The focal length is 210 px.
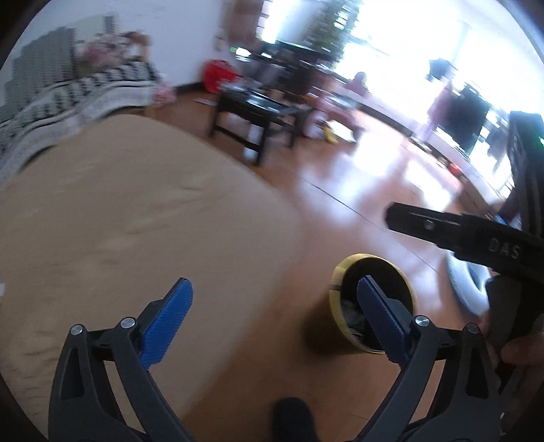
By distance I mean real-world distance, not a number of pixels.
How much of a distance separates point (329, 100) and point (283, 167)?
69.4 centimetres

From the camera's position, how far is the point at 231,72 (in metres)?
1.649

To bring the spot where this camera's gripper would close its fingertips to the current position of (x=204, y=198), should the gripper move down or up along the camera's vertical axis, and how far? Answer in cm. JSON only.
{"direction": "up", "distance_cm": 6.0}

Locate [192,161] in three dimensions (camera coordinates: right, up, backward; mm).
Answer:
(-113, 83, -270)

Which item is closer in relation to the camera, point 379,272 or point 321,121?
point 379,272

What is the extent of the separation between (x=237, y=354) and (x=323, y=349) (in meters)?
0.257

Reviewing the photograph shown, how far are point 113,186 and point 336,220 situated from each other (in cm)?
84.9

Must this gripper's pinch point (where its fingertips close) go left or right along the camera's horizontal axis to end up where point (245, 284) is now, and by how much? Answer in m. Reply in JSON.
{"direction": "left", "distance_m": 0.024}

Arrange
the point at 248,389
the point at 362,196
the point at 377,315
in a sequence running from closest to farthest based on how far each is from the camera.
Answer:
1. the point at 377,315
2. the point at 248,389
3. the point at 362,196

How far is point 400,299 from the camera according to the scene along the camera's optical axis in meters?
0.450

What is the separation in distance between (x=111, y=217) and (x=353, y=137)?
5.792 feet

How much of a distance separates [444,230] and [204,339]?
178 mm

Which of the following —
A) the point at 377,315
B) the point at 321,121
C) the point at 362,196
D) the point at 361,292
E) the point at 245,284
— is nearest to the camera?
the point at 377,315

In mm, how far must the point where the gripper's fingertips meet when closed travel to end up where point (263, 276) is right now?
57

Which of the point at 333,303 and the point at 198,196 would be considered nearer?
the point at 198,196

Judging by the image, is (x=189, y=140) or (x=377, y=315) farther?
(x=189, y=140)

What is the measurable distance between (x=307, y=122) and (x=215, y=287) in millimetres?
1328

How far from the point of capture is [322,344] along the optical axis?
1.781ft

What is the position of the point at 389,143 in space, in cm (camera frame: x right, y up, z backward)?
(124.0, 81.2, -187.0)

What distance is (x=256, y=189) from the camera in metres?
0.258

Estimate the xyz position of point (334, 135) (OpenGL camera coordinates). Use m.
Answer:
(0.506, 0.695, -1.562)

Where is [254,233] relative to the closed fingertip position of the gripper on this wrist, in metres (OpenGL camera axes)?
(-0.019, 0.021, -0.083)

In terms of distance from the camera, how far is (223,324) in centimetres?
14.9

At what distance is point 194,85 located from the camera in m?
1.666

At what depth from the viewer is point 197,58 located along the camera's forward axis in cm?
145.4

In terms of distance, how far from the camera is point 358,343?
327 millimetres

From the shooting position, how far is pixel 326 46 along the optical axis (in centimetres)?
157.5
